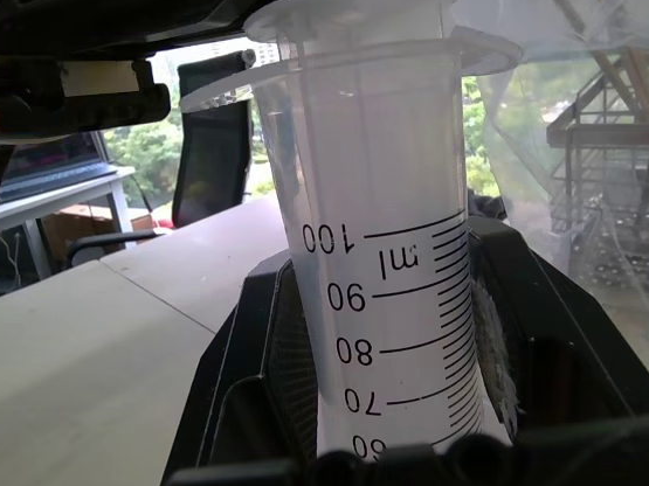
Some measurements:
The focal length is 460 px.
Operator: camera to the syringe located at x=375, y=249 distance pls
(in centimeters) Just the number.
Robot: 8
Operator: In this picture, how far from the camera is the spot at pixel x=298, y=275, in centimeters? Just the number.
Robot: 8
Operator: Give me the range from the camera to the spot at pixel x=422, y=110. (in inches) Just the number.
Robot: 3
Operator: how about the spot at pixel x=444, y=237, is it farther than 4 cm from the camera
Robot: yep
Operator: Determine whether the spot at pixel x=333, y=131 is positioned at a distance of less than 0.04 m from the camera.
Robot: nope
